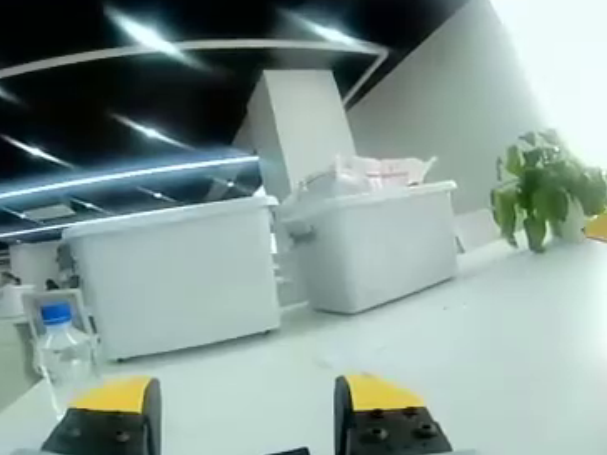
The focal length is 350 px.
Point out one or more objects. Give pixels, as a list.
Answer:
- white desk (571,384)

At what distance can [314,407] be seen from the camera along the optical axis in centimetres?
31.8

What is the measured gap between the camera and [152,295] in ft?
1.98

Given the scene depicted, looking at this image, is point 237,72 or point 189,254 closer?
point 189,254

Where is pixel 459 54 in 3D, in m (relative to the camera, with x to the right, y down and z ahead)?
(1.435, -1.479, 2.624)

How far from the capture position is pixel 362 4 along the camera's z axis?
8.356ft

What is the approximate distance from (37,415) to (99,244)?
345mm

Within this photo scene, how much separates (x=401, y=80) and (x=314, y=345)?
137.48 inches

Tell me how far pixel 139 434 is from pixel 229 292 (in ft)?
1.99

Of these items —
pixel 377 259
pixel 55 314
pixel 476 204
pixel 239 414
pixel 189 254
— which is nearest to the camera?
pixel 55 314

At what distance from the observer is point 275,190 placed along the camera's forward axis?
10.652 feet

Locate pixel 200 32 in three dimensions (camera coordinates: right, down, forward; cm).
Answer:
(-81.2, -163.2, 252.5)

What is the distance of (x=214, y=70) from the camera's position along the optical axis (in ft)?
10.16

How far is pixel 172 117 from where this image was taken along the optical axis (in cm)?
370.4

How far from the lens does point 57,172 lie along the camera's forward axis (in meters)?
3.83

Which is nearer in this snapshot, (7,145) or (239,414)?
(239,414)

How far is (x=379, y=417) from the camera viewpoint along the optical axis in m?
0.08

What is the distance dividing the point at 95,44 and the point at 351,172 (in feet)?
8.83
